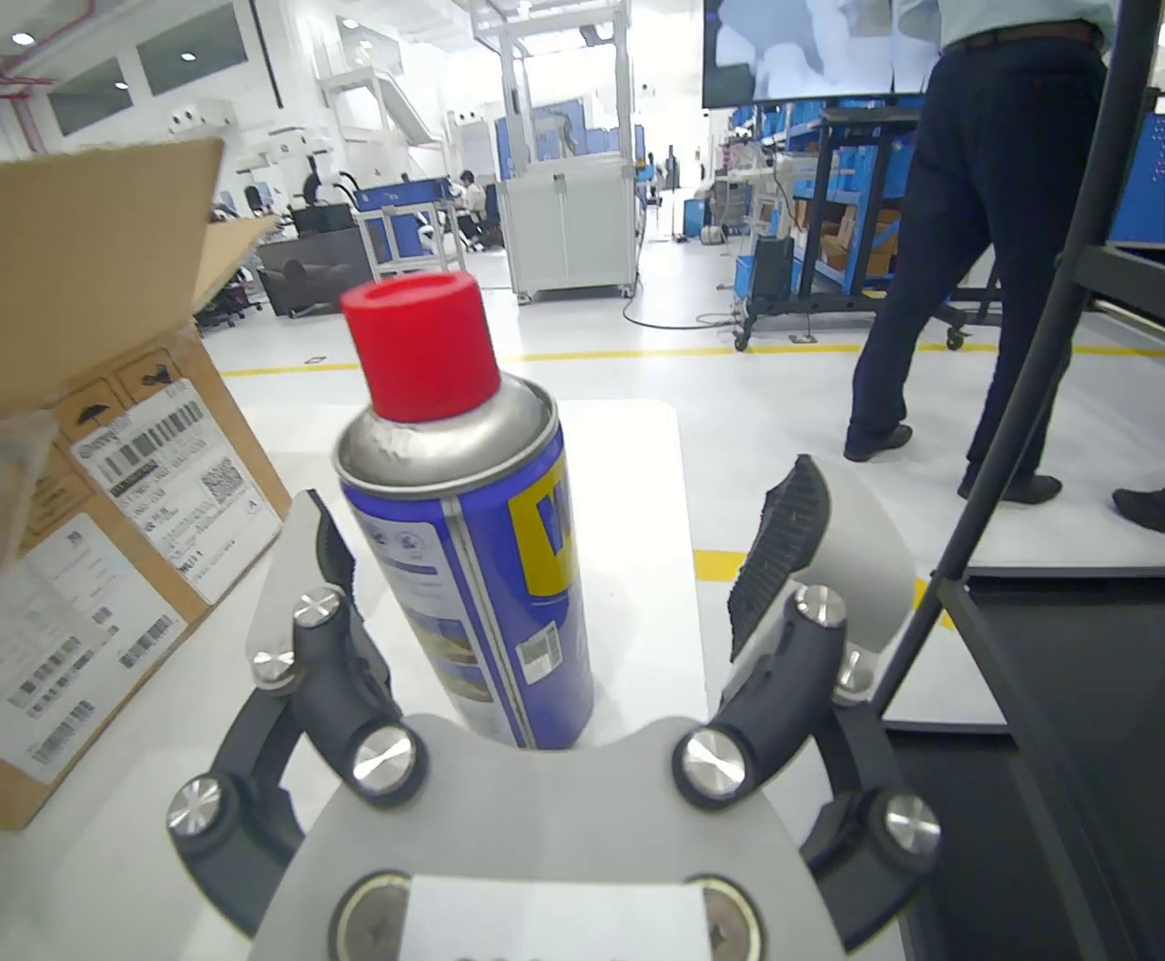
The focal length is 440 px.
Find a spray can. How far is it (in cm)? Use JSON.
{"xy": [473, 510], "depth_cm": 10.5}
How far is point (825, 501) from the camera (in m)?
0.086
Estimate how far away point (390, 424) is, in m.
0.105
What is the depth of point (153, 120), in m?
4.258
